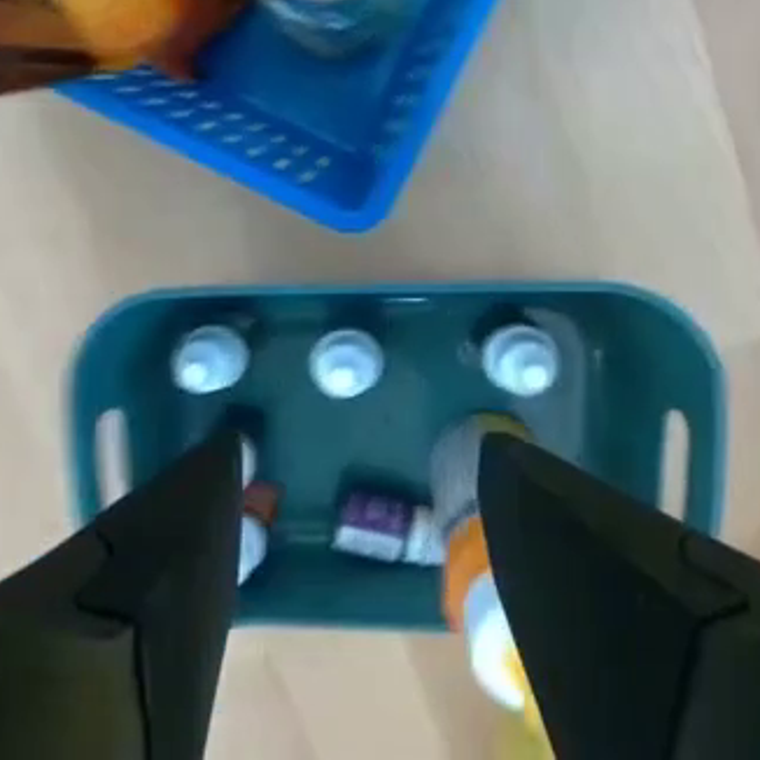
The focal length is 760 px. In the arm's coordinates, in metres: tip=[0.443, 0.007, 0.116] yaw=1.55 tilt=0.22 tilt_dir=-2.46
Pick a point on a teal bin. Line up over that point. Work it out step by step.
Teal bin: at (96, 397)
Spot straight below the gripper: (393, 318)
Error right in the picture ≈ -0.075 m
Error up in the picture ≈ -0.015 m
Picture right, in the arm's axes = (cos(yaw), sin(yaw)) = (cos(1.55), sin(1.55)) = (0.021, 1.000)
Picture up, in the arm's axes = (-sin(yaw), cos(yaw)) = (-1.000, 0.021)
Move = error right × picture right + error up × picture up = -0.075 × (0.021, 1.000) + (-0.015) × (-1.000, 0.021) = (0.013, -0.075) m
New position = tip + move = (0.443, 0.007) + (0.013, -0.075) = (0.456, -0.068) m
Length of the move = √(0.013² + (-0.075)²) = 0.076 m
Already lined up (within 0.02 m)? 0.076 ≥ 0.02, so no
